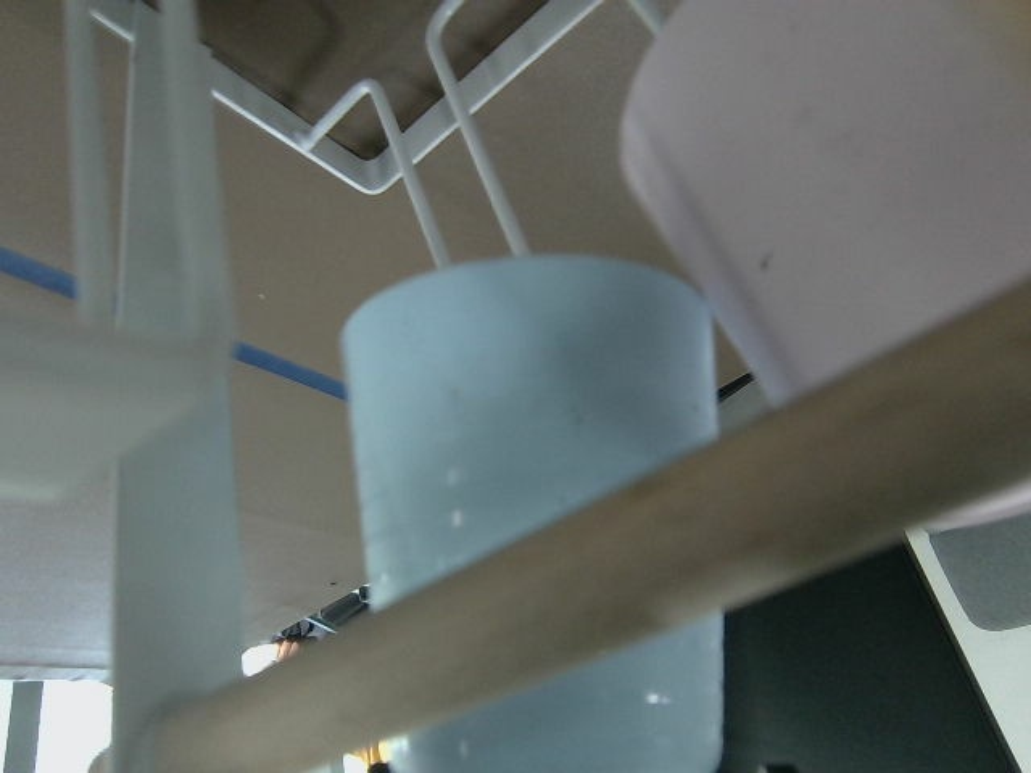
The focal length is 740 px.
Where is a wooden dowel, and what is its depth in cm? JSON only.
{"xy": [914, 435], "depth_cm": 5.3}
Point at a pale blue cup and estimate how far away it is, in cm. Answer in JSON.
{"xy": [521, 385], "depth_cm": 9.7}
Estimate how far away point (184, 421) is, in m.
0.12
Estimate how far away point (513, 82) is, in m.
0.22
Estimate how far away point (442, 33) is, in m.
0.20
